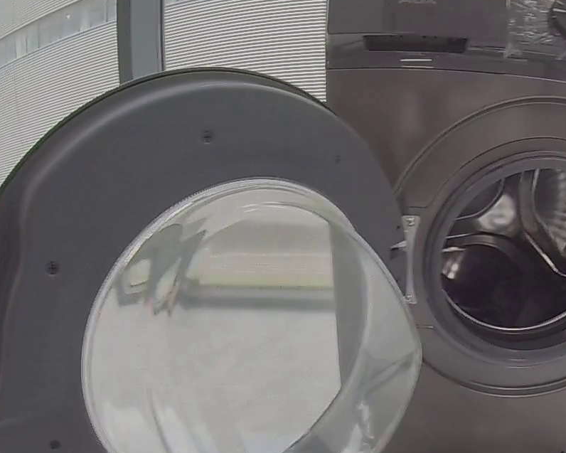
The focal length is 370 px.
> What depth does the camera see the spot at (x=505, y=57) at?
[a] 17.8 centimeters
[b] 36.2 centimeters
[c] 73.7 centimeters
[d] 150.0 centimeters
b
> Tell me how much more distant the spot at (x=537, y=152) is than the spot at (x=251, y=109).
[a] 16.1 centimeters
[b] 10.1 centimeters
b
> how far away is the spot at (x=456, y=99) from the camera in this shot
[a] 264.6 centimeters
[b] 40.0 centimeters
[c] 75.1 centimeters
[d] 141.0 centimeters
b
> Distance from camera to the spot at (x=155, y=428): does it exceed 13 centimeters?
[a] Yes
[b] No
a
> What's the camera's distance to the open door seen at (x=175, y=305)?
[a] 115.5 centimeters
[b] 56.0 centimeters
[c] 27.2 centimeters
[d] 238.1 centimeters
c
